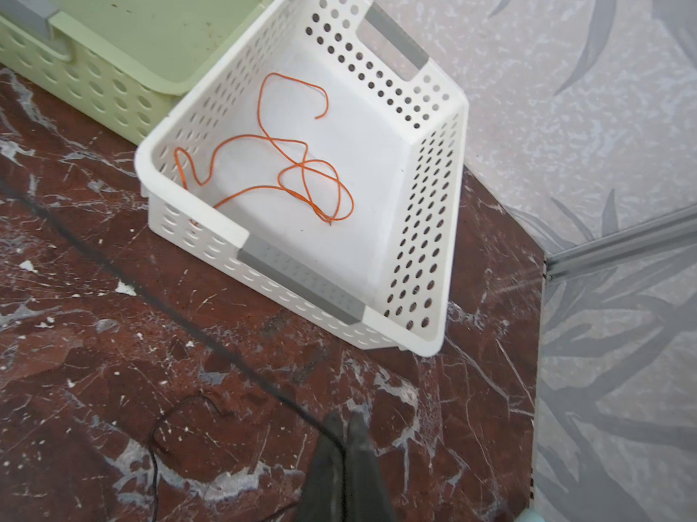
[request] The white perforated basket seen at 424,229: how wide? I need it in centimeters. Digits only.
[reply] 21.3
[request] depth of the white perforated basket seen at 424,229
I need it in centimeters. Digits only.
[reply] 30.4
